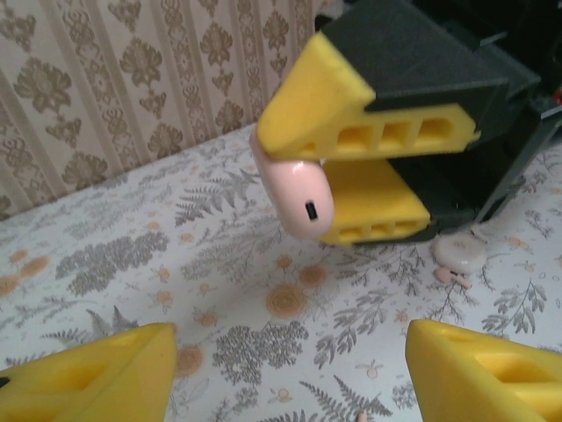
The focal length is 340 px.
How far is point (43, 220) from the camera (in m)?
0.486
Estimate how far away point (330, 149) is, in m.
0.105
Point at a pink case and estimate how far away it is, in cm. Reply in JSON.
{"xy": [297, 186], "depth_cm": 11.1}
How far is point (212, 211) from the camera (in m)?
0.473
